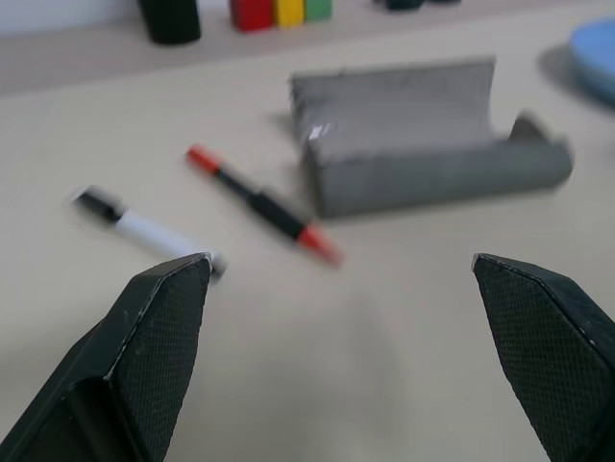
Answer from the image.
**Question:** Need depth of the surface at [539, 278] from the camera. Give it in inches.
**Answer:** It's 3.0 in away.

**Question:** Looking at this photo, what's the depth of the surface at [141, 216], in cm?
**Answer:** The depth is 22.1 cm.

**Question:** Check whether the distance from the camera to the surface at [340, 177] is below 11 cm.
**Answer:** no

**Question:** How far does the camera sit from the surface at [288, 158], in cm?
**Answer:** 26.3 cm.

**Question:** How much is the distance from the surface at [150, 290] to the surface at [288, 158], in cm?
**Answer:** approx 20.2 cm

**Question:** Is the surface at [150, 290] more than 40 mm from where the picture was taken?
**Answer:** yes

